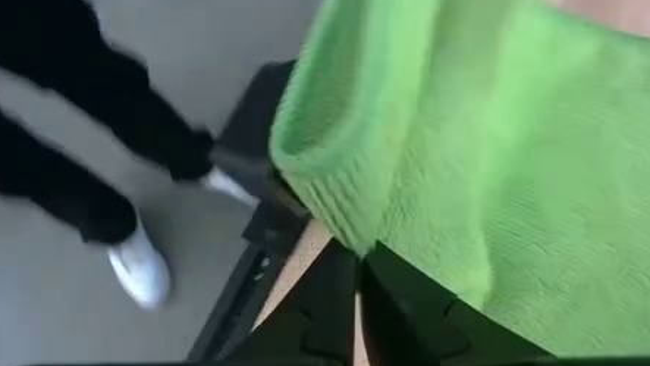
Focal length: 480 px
1. Guess how far the spot at (175, 327) is from the lens.
about 106.4 cm
2. Which one is farther, camera-wise: the spot at (625, 97) or the spot at (119, 313)?
the spot at (119, 313)
3. Between the spot at (533, 94) and the spot at (175, 327), what's the distance?
about 102.5 cm
4. Now find how far the spot at (625, 97) is from the spot at (641, 205).
about 4.6 cm
5. What is the depth value of the spot at (35, 312)?
about 118.6 cm
6. Would you say the spot at (641, 205) or the spot at (377, 246) is farther from the camera?
the spot at (641, 205)
